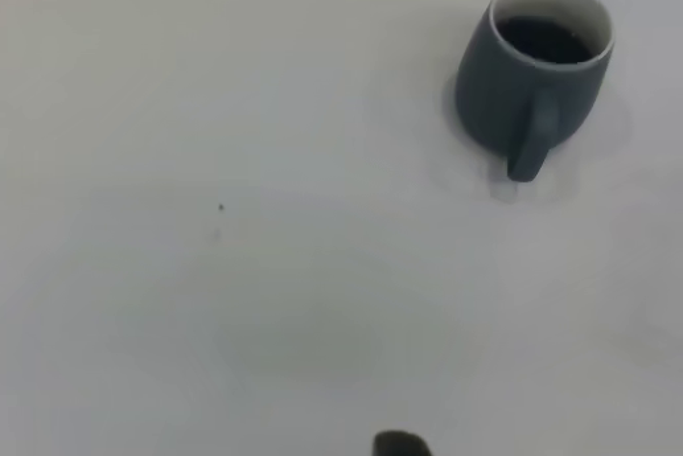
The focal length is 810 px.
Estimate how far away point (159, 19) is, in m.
0.630
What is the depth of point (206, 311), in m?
0.512
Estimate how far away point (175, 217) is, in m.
0.545
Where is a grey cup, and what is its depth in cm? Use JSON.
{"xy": [534, 74], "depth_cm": 49.7}
